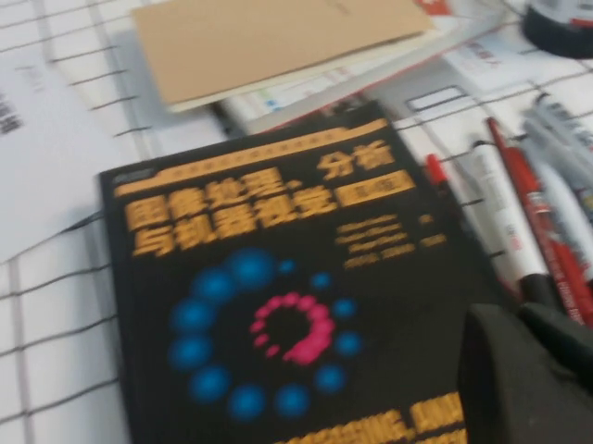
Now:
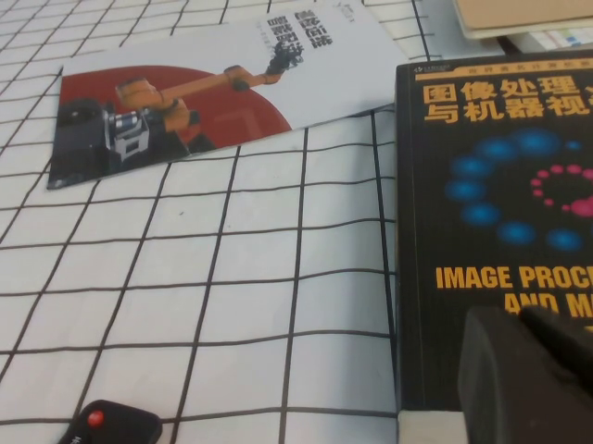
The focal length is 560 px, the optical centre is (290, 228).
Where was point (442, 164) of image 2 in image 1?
[163, 318]
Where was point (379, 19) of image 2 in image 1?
[71, 81]
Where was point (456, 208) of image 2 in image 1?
[184, 383]
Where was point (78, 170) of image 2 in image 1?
out of view
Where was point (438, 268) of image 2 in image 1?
out of view
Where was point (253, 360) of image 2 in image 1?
out of view
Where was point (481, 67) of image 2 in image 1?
[186, 168]
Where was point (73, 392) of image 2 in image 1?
out of view
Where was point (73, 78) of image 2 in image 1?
out of view
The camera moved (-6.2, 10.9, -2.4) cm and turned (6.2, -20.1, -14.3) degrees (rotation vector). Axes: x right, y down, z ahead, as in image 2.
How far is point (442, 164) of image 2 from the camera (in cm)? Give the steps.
In image 1: (163, 318)
Lens distortion: small
Without the rotation = (163, 318) rotated by (-6.2, 20.1, 14.3) degrees = (334, 369)
Parallax in y = 369 - 164 = 205 px
Pixels from centre = 369 - 228 = 141 px
Depth = (focal length × move down - pixels from centre × move ahead) / parallax = (560 × 10.9 - 141 × (-2.4)) / 205 = (6104 - (-338.4)) / 205 = 6442.4 / 205 = 31.4 cm
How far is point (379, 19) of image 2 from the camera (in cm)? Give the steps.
In image 1: (71, 81)
Lens distortion: small
Without the rotation = (71, 81) rotated by (-6.2, 20.1, 14.3) degrees = (310, 129)
Parallax in y = 129 - 19 = 110 px
Pixels from centre = 129 - 228 = -99 px
Depth = (focal length × move down - pixels from centre × move ahead) / parallax = (560 × 10.9 - (-99) × (-2.4)) / 110 = (6104 - 237.6) / 110 = 5866.4 / 110 = 53.3 cm
